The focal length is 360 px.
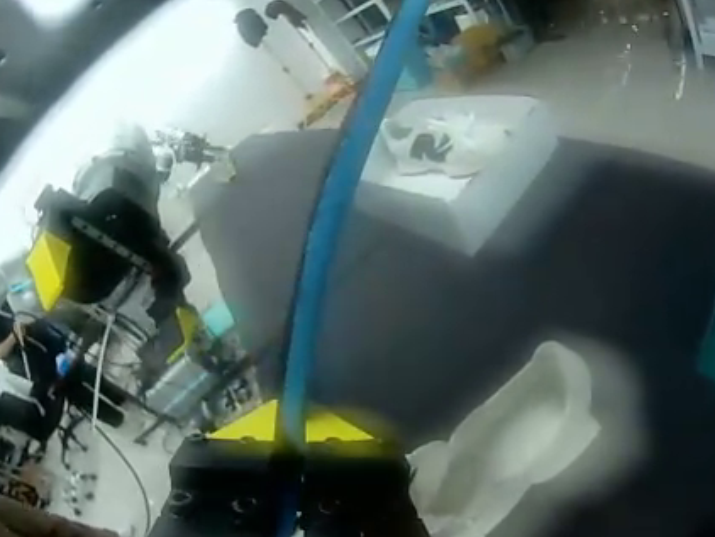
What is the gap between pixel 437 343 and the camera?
1.452 feet

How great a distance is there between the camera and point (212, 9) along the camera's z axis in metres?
3.45

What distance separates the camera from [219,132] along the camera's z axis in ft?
13.24

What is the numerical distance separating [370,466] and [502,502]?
231mm

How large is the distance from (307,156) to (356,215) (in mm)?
616

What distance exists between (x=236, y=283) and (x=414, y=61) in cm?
345.5

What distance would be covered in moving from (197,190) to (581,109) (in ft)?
8.69

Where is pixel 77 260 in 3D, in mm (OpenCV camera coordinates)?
(-212, -7, 213)

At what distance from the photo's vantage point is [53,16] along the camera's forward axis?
2258 mm

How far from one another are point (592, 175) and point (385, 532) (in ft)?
1.89

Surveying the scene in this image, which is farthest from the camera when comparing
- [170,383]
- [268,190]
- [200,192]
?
[200,192]

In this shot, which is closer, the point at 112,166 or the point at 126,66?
the point at 112,166

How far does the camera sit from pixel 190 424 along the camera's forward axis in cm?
177.2

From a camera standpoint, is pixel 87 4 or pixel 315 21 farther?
pixel 315 21

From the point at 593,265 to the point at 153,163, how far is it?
52.2 centimetres

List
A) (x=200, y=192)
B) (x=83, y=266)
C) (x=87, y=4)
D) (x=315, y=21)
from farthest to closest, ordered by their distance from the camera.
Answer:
(x=315, y=21), (x=87, y=4), (x=200, y=192), (x=83, y=266)

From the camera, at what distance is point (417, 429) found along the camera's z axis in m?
0.37

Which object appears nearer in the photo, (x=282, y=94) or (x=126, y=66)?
(x=126, y=66)

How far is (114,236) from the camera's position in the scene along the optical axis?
0.721ft

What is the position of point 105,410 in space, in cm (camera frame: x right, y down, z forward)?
(-180.5, 107.1, 200.1)

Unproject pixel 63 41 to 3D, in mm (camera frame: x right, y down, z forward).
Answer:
(-3378, -2847, 2547)

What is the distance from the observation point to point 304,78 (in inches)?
170.52

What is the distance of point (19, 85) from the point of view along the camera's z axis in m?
2.38
